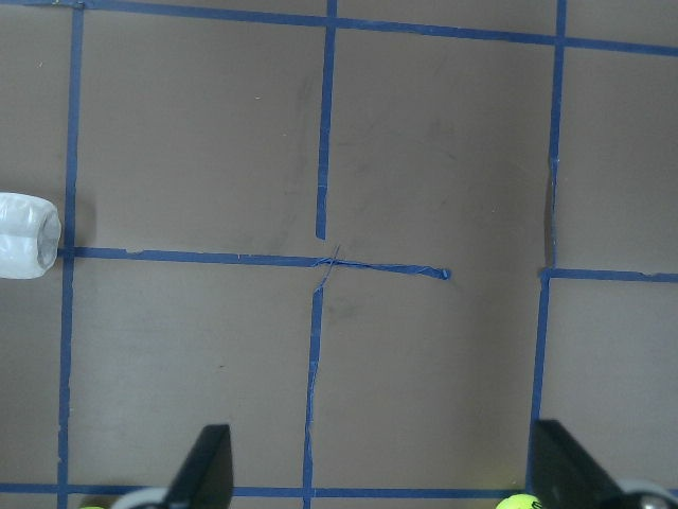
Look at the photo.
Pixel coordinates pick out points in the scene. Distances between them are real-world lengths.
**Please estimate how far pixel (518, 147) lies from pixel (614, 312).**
about 20.4cm

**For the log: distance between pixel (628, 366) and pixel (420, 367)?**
about 22.8cm

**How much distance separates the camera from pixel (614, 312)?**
about 52.2cm

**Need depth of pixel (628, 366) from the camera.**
about 52.7cm

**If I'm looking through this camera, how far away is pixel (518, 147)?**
about 50.4cm

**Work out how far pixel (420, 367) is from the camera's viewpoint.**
about 51.0cm

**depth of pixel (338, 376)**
about 50.4cm

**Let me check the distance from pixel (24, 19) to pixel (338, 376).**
about 45.8cm

